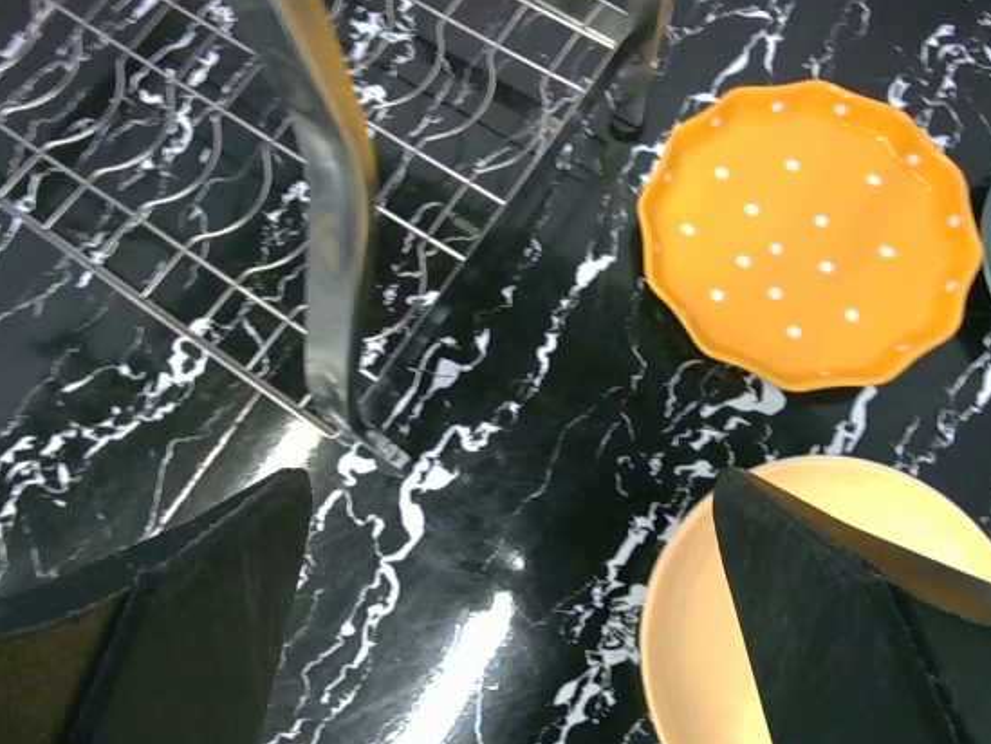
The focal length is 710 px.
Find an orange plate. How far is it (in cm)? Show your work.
Pixel: (811, 233)
Opposite edges: (658, 167), (963, 303)
Span in pixels = sqrt((963 - 658)^2 + (303 - 167)^2) = 334 px
Physical span ≈ 19.1 cm
Distance = focal length * physical span / span in pixels = 710 * 19.1 / 334 = 40.6 cm
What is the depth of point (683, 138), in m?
0.429
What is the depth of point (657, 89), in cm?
46.4
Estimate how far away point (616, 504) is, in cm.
40.4
